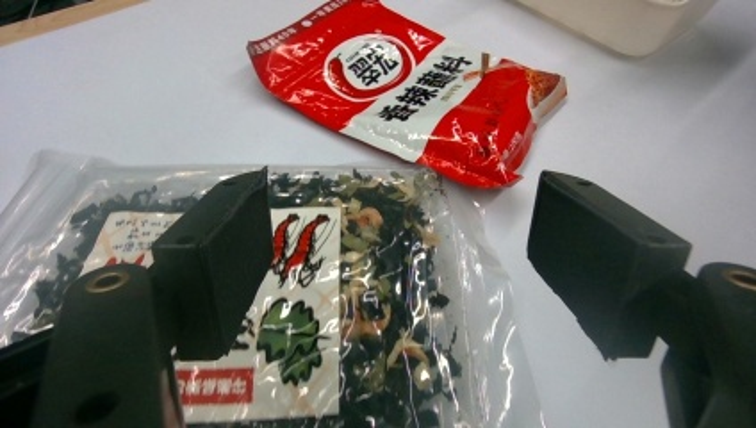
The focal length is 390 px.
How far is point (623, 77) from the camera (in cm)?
32.4
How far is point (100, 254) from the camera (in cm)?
18.5
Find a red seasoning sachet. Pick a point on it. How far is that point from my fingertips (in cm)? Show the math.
Where the fingertips would meet: pixel (394, 197), depth ≈ 10.8 cm
Red seasoning sachet: pixel (410, 81), depth ≈ 30.4 cm
Forward = object depth - fingertip depth = 30.4 - 10.8 = 19.6 cm
Right of the fingertips ≈ 2.1 cm
Down from the fingertips ≈ -10.0 cm
Straight-line distance = sqrt(forward^2 + right^2 + down^2) = sqrt(19.6^2 + 2.1^2 + (-10.0)^2) = 22.1 cm
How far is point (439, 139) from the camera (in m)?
0.245
